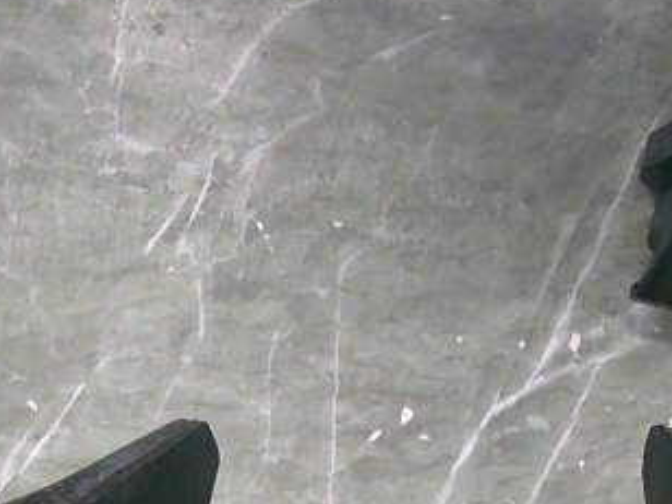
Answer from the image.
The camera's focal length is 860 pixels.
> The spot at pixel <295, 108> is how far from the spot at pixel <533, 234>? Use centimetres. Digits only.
9.5
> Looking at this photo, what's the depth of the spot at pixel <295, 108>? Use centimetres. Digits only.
30.9
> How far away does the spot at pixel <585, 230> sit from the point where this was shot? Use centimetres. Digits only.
30.8
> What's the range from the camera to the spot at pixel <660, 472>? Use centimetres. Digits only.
12.6
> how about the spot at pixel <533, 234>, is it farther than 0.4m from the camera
no
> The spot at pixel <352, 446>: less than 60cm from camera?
yes
